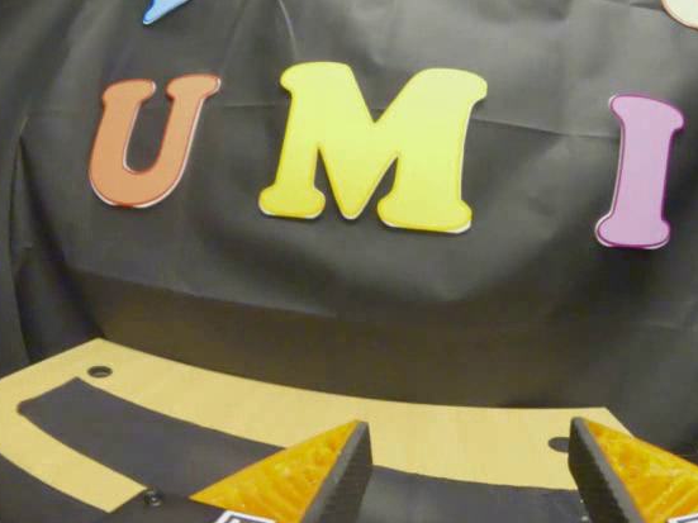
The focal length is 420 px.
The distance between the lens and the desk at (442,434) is 60cm.
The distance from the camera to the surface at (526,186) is 61cm.
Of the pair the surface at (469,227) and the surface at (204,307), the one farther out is the surface at (204,307).
